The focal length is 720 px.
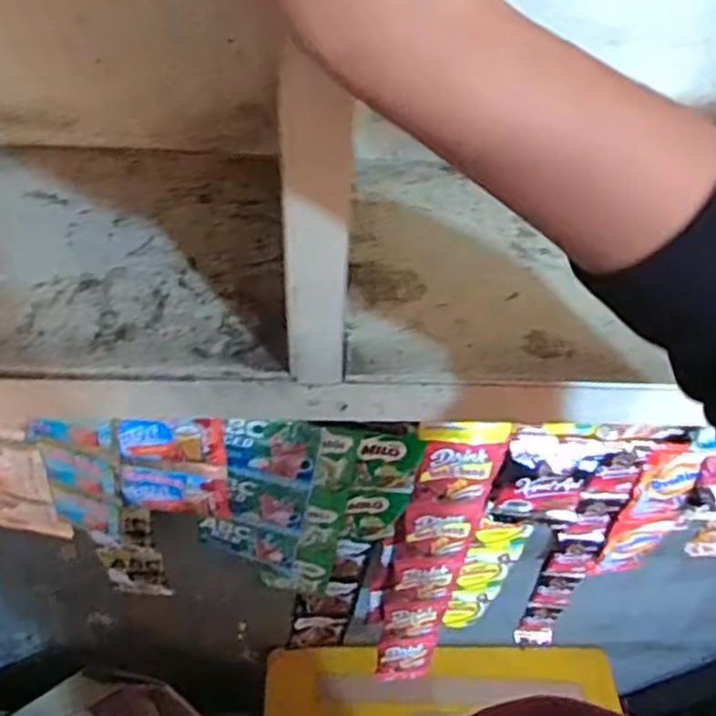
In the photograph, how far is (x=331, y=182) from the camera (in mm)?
341

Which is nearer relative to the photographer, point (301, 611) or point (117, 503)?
point (117, 503)

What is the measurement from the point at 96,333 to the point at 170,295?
0.189ft

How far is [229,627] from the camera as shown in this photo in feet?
4.784

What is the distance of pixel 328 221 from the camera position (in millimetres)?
356

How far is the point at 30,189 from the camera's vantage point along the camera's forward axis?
0.566m

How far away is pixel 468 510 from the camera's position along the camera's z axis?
797mm

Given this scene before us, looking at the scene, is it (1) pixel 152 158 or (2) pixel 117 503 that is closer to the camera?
(1) pixel 152 158

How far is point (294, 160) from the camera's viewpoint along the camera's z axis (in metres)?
0.328

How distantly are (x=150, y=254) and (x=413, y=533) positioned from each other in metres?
0.460

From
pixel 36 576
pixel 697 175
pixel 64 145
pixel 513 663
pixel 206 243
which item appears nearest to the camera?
pixel 697 175

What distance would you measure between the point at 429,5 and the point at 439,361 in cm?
27.5

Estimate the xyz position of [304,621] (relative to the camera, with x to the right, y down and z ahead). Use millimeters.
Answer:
(-79, 393, 1072)

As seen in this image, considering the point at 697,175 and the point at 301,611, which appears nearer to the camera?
the point at 697,175

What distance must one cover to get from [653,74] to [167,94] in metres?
0.385

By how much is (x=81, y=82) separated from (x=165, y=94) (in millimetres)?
65

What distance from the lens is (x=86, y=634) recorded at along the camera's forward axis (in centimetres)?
145.9

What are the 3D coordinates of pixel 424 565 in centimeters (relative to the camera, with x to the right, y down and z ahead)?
(8.2, 25.6, 88.7)

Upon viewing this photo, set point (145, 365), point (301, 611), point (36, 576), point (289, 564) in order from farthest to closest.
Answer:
point (36, 576), point (301, 611), point (289, 564), point (145, 365)

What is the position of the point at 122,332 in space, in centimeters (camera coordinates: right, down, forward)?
(-15.3, -1.6, 46.6)

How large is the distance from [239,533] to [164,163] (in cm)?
41.8

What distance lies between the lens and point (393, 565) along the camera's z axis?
0.899 metres

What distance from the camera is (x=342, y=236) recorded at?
1.191 ft
